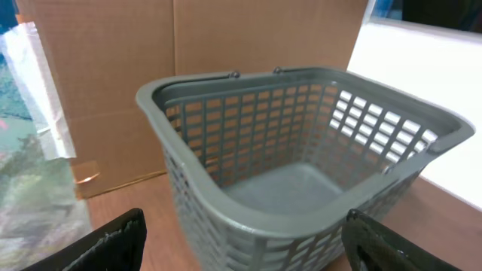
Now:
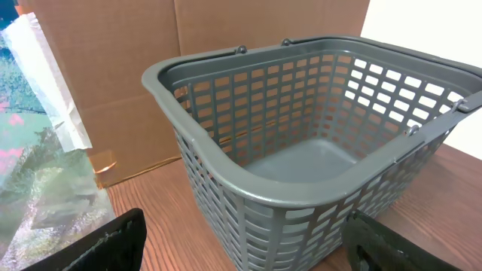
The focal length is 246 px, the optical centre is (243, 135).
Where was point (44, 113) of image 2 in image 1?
[30, 119]
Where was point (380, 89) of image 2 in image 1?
[363, 120]
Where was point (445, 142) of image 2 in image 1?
[421, 175]
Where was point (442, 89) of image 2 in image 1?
[418, 126]
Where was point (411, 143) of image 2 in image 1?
[386, 181]
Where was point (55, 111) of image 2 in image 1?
[42, 118]
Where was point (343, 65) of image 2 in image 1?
[329, 95]
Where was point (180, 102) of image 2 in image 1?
[170, 121]
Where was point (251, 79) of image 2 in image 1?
[242, 103]
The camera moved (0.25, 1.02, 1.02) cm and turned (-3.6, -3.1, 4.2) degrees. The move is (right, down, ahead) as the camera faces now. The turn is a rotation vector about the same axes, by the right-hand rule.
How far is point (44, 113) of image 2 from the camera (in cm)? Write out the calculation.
Same point in image 1: (30, 119)
Lens distortion: small
Without the rotation = (30, 119) rotated by (3.6, 3.1, -4.2) degrees = (50, 119)
Disparity in x = 50 - 44 = 6 px, too small to triangulate
Depth by eye ≈ 39.0 cm
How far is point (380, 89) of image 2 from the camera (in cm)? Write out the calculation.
Same point in image 1: (363, 120)
Lens distortion: small
Without the rotation = (363, 120) rotated by (3.6, 3.1, -4.2) degrees = (379, 94)
Disparity in y = 94 - 89 = 5 px, too small to triangulate
Depth by eye ≈ 45.9 cm
